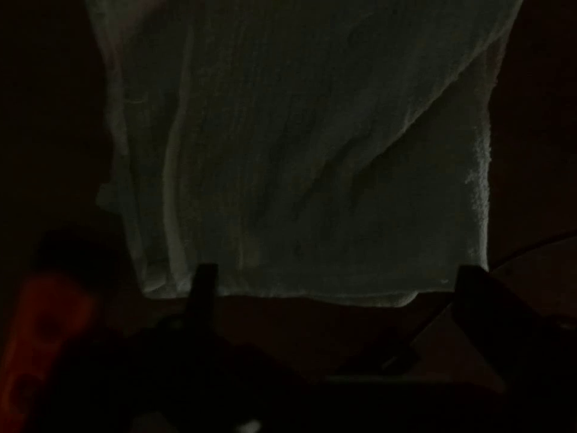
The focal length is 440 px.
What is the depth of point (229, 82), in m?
0.226
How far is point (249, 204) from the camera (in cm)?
24.4
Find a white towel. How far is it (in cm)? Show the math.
Location: (312, 162)
Edge pixels: (113, 153), (489, 153)
Size in the image = 489 − 113 = 376 px
Real size ≈ 20.4 cm
Distance = focal length × real size ÷ size in the image = 440 × 20.4 ÷ 376 = 23.9 cm
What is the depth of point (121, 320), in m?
0.292
